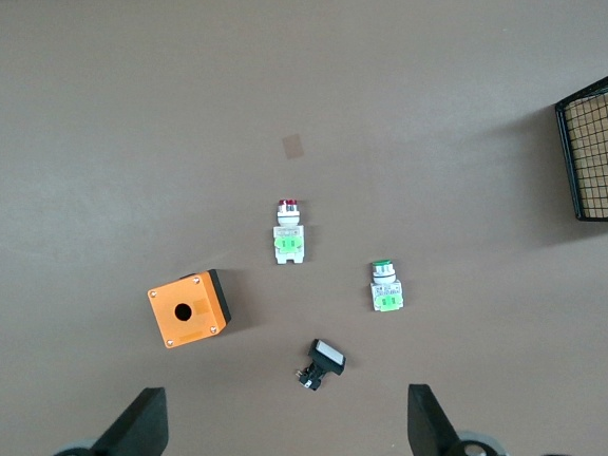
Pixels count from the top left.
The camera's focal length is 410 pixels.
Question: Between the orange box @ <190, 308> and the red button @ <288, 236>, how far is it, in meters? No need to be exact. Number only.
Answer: 0.15

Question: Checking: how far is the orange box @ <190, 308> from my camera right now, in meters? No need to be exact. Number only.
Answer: 0.51

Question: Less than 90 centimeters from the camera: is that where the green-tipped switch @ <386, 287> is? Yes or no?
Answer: Yes

